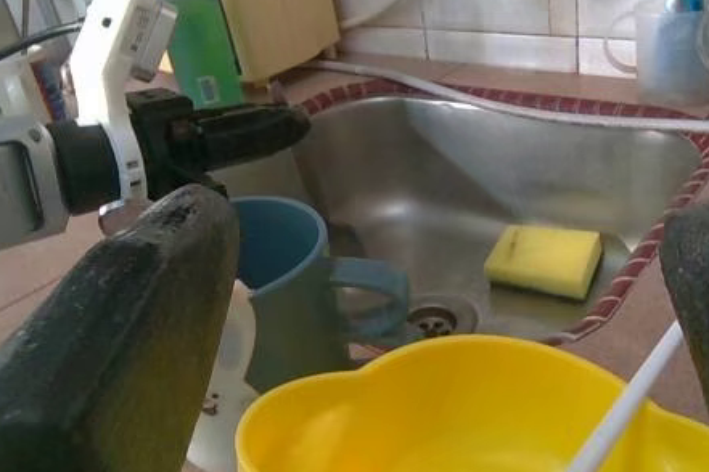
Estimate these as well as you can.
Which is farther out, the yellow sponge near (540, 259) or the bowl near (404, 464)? the yellow sponge
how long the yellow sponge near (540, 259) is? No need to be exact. 4 in
